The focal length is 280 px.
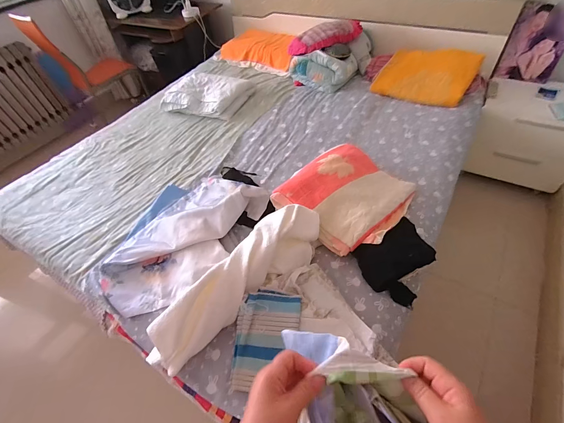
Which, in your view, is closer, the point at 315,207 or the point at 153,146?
the point at 315,207

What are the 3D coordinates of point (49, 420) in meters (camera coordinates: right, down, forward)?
(-1.195, 1.075, 1.462)

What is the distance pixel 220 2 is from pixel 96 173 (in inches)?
72.33

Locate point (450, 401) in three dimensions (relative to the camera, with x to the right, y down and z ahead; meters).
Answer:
(0.182, 0.205, 0.307)

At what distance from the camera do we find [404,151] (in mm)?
1340

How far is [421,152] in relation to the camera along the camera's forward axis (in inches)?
52.48

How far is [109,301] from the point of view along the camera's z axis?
91.0cm

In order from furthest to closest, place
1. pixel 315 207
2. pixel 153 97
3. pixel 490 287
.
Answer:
1. pixel 153 97
2. pixel 490 287
3. pixel 315 207

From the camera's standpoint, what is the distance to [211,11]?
2.370m

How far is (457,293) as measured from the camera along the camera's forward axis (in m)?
1.449

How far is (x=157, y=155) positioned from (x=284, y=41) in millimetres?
1205

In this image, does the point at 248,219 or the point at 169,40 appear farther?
the point at 169,40

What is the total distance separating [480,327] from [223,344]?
1.235m

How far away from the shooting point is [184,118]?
165.4 centimetres

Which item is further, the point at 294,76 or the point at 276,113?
the point at 294,76

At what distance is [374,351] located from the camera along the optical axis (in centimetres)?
74.9

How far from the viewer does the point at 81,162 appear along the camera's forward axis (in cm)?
145.6

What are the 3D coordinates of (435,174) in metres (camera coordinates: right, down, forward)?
(0.662, -0.161, 1.222)

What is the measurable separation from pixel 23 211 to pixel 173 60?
157.0cm

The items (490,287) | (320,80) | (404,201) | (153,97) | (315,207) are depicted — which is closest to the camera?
(315,207)

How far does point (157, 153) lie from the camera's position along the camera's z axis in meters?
1.453

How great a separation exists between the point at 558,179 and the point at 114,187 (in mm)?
2394

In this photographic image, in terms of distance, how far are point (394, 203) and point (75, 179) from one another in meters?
1.455
